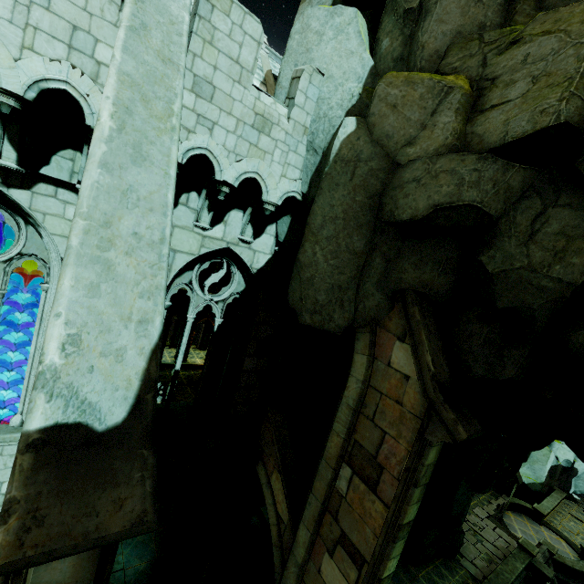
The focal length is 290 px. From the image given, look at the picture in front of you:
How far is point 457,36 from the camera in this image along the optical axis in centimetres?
639

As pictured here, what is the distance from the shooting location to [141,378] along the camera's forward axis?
8.50ft

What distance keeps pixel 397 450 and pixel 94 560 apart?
5318 mm

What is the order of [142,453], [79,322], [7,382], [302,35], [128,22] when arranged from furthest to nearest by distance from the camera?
[7,382], [302,35], [128,22], [79,322], [142,453]

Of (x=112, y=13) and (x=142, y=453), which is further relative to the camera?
(x=112, y=13)

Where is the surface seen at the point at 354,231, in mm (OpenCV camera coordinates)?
(1454, -1412, 6793)

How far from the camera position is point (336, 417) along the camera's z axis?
732 centimetres

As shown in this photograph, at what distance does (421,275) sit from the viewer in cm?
612

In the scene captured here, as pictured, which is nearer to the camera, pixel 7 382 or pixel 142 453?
pixel 142 453

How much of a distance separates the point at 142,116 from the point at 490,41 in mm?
6969

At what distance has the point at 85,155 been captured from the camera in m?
5.72

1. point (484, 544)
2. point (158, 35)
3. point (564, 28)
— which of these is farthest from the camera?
point (484, 544)

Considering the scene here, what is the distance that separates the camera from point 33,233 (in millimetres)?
6172

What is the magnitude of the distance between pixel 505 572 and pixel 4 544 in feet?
75.5

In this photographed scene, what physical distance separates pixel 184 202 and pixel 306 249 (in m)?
3.14

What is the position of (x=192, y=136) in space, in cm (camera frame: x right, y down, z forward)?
(-203, -316, 593)

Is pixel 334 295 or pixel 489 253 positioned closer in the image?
pixel 489 253

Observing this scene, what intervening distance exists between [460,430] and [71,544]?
546 cm

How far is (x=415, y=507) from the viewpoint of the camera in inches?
234

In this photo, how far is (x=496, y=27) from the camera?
20.7ft

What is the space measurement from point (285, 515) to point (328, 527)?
1.84 meters

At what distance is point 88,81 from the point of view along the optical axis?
4.89 m

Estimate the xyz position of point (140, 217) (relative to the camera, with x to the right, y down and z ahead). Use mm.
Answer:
(-1604, -790, 3102)
